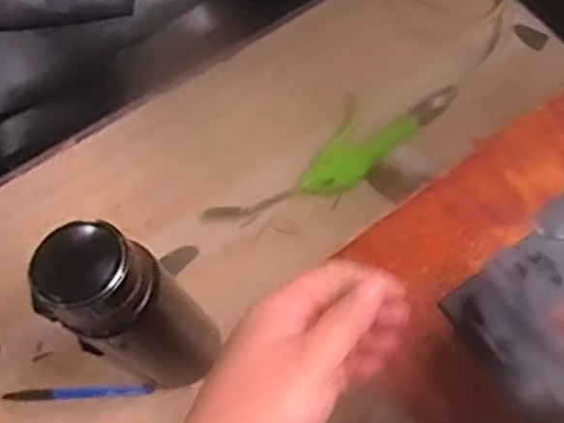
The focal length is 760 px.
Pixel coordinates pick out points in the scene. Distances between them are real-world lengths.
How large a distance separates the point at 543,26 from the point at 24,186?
569 millimetres

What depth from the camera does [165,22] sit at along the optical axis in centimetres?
108.1

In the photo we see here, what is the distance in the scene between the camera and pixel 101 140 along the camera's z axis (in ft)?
2.802

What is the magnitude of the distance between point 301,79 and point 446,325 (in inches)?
18.55

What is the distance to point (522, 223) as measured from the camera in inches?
17.76

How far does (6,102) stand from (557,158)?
766mm

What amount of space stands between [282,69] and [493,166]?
0.423 metres

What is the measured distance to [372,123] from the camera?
78.2cm

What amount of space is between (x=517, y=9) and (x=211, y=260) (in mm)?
428

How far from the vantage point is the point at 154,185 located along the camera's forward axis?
0.825 m

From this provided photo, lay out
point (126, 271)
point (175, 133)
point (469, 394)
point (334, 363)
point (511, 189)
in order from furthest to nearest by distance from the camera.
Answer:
1. point (175, 133)
2. point (126, 271)
3. point (511, 189)
4. point (469, 394)
5. point (334, 363)

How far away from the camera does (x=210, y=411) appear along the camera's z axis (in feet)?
1.126

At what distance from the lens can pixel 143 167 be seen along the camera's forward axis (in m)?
0.834

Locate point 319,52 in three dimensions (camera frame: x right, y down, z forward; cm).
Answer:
(4.3, -17.7, 85.2)

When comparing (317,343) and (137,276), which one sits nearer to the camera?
(317,343)

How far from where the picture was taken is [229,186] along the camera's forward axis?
813mm

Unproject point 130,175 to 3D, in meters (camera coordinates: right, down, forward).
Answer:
(-0.149, -0.039, 0.833)

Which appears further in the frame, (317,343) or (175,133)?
(175,133)

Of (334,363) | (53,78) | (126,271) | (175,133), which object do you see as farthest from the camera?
(53,78)

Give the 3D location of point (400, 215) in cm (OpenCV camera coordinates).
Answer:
(7.4, 0.3, 47.3)

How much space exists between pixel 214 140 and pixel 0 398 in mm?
304

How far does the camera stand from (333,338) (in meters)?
0.351

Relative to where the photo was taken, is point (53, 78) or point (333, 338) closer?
point (333, 338)
